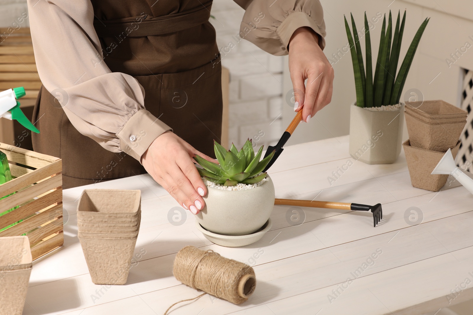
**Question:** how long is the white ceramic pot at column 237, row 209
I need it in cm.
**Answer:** It measures roughly 12.6 cm.

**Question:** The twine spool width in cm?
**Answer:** Looks like 5.7 cm.

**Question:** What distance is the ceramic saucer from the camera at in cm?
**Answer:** 114.6 cm or so.

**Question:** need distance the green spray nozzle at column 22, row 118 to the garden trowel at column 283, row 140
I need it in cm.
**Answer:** About 43.8 cm, straight-line.

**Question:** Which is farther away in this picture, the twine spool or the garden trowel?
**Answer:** The garden trowel is further away.

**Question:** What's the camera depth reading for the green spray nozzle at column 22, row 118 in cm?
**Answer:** Its depth is about 116.5 cm.

